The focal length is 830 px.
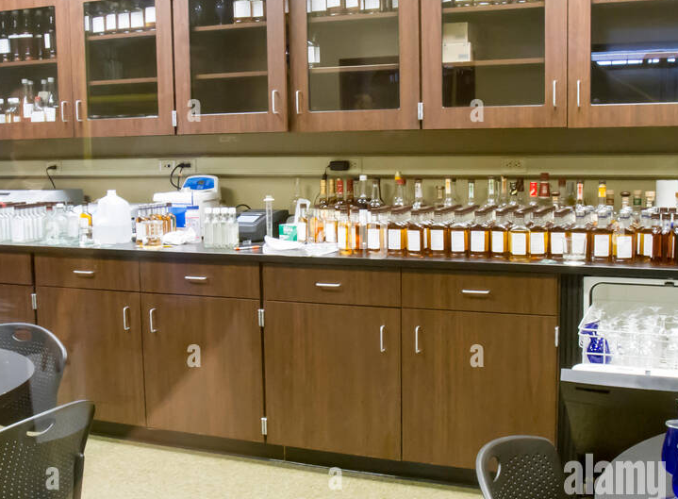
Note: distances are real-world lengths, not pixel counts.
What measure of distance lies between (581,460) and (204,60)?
2438mm

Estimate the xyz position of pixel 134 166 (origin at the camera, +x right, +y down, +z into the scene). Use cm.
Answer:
(-112, -45, 453)

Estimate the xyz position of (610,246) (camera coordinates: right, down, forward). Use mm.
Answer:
(1037, -9, 3160)

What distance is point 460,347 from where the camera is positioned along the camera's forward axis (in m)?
3.20

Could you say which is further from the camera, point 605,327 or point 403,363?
point 403,363

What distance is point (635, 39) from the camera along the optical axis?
10.7ft

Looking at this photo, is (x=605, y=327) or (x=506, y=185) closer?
(x=605, y=327)

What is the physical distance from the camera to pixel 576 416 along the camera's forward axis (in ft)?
8.21

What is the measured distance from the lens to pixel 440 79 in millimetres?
3483

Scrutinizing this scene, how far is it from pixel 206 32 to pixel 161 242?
1.01 m

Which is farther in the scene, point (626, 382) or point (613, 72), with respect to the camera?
point (613, 72)

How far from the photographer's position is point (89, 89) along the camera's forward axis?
13.8ft

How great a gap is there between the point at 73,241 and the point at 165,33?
1114mm

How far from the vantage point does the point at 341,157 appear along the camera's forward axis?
13.2ft

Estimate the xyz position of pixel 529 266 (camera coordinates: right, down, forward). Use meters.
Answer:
(0.71, 0.06, 3.07)

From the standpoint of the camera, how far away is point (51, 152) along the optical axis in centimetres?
472

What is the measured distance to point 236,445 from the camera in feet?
12.0

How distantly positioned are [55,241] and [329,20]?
174cm

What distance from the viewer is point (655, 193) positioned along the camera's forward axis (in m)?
3.50

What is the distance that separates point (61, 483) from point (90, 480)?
1536mm

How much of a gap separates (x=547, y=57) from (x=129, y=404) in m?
2.38
